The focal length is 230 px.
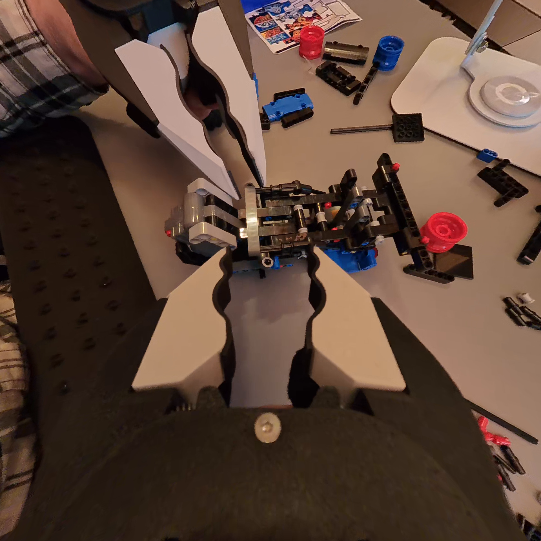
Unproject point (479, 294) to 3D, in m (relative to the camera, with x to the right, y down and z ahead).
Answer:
(0.183, 0.021, 0.199)

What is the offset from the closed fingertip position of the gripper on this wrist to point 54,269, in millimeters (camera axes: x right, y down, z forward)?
(-184, 14, 40)

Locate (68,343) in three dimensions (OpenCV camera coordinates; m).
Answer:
(-0.154, 0.056, 0.173)

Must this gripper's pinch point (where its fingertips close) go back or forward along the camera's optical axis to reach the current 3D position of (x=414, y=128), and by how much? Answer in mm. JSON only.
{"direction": "forward", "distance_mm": 101}

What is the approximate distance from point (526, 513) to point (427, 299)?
14.8 cm

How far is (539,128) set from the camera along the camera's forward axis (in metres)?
0.251

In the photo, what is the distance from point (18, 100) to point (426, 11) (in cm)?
52.2

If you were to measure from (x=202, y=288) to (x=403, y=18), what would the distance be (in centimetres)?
48.6

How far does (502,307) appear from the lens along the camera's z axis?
19.5cm

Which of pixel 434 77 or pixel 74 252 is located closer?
pixel 74 252

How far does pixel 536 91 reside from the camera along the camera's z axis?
25.7 centimetres

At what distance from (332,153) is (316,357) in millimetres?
246

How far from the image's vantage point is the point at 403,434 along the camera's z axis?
52mm

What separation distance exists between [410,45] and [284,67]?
0.569ft

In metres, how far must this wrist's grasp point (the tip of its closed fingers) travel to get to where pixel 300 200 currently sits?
0.048

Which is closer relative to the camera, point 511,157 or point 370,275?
point 370,275

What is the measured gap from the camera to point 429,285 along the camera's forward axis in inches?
7.99

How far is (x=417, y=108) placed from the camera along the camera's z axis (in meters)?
0.266

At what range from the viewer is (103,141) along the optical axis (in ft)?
0.869

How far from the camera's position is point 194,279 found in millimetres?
102

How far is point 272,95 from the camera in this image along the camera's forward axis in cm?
28.3

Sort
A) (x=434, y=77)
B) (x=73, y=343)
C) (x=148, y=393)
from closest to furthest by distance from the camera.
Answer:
(x=148, y=393)
(x=73, y=343)
(x=434, y=77)

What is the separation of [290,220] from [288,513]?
0.511 feet

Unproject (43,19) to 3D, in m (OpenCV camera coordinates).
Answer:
(-0.176, -0.194, 0.176)

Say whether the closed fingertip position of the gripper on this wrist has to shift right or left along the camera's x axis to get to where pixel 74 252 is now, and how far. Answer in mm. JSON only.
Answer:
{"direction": "left", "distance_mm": 172}

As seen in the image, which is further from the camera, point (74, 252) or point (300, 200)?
point (74, 252)

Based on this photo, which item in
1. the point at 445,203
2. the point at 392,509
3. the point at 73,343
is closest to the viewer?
the point at 392,509
